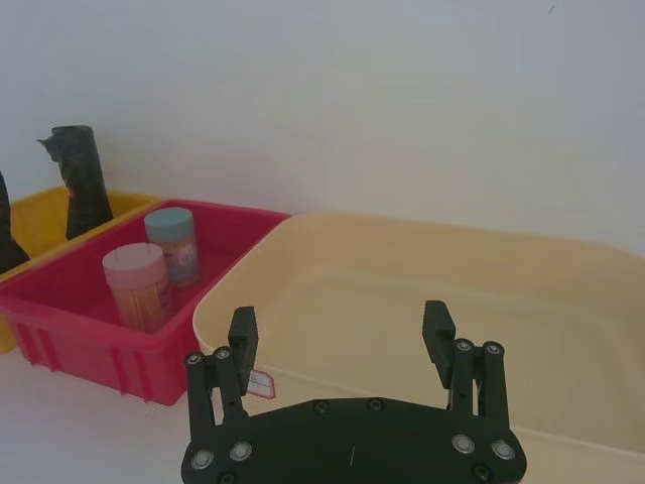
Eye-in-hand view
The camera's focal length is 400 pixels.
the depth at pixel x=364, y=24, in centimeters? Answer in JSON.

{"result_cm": 36.1}

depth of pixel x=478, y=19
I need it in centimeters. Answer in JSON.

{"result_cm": 33.0}

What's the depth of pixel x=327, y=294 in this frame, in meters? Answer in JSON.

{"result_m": 0.428}

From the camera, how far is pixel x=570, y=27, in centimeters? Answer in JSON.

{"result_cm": 31.1}

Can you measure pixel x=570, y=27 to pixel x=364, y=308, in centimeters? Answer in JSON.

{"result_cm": 30.1}

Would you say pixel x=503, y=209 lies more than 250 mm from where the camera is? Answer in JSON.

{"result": true}

